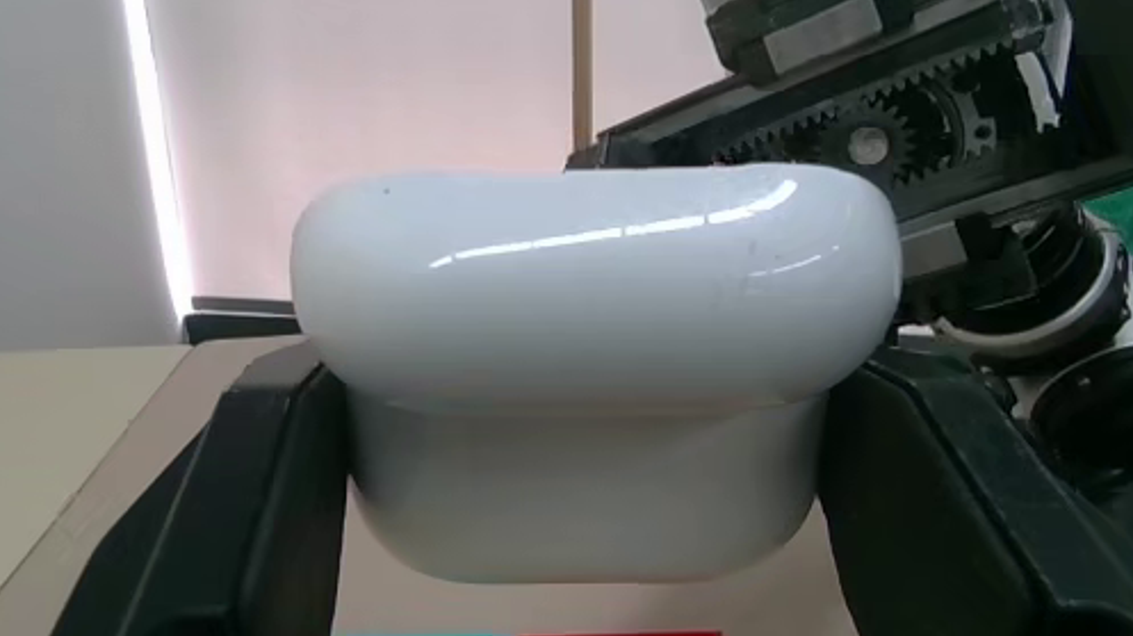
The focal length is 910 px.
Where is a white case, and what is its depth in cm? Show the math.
Location: (593, 359)
Opposite edges: (345, 383), (854, 370)
Apparent size = sqrt((854 - 345)**2 + (383 - 370)**2) = 509 px
Real size ~ 4.5 cm
Depth = focal length * real size / apparent size = 910 * 4.5 / 509 = 8.0 cm
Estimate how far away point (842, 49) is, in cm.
14.2
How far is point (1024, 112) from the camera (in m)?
0.14
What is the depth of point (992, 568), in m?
0.06
